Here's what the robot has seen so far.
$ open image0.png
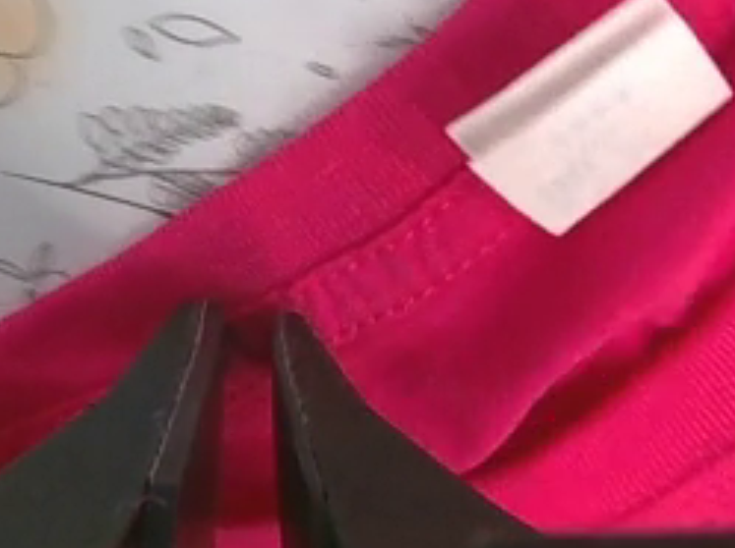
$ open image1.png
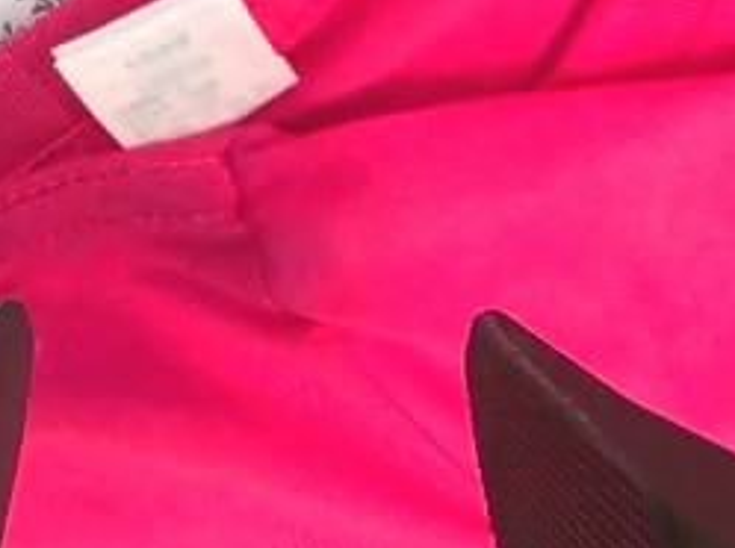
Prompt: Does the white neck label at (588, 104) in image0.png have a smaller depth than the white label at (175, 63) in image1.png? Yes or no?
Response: Yes

